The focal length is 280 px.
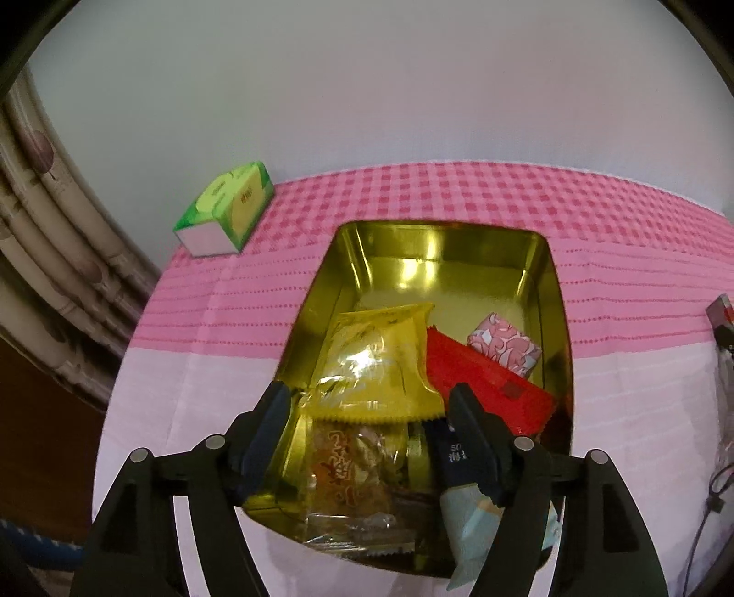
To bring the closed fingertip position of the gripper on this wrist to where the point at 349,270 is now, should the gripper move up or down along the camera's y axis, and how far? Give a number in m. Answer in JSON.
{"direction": "up", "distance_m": 0.071}

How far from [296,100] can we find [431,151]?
20.4 cm

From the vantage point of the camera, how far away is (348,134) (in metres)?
0.341

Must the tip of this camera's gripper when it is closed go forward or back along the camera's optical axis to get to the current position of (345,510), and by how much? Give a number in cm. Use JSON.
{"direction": "back", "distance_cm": 1.9}

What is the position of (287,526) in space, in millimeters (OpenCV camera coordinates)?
(-45, 121, 120)

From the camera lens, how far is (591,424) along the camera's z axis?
145 mm

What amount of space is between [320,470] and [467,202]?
302 millimetres

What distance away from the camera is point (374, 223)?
0.229 metres

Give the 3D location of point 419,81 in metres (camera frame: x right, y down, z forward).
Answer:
(0.065, -0.289, 0.264)

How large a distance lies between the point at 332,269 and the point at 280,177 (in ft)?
0.920

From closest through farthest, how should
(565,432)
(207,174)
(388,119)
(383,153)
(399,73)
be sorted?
(565,432)
(399,73)
(388,119)
(383,153)
(207,174)

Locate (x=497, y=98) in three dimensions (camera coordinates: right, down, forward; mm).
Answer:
(169, -276, 262)

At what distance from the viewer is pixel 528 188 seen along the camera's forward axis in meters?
0.294

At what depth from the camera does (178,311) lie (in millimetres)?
295

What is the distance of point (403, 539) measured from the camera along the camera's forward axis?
0.334 feet

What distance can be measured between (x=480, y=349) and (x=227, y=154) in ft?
1.501

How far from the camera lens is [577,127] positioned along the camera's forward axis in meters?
0.256

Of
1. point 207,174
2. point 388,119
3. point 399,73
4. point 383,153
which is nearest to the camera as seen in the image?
point 399,73

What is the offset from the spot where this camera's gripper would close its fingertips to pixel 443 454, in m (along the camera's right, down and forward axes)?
(0.041, 0.043, 0.004)

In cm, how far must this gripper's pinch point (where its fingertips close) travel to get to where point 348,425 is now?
2.8

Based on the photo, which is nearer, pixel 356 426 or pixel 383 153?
pixel 356 426

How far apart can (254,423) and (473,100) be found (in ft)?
1.324

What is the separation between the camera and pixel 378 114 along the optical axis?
312 mm

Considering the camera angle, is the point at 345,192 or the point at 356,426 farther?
the point at 345,192

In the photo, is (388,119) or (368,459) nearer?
(368,459)

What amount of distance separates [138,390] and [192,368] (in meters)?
0.097

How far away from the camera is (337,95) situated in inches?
11.47
